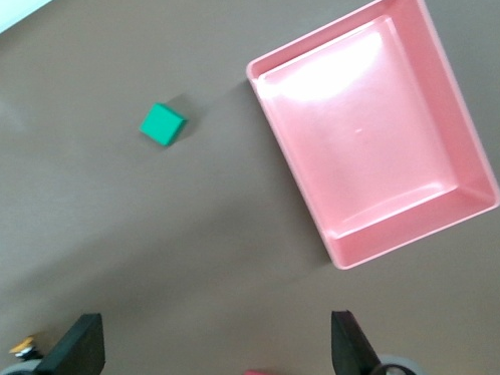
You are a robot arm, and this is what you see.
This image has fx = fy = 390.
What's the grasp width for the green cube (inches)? 2.1 inches.
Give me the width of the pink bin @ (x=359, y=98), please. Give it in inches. 10.2 inches.
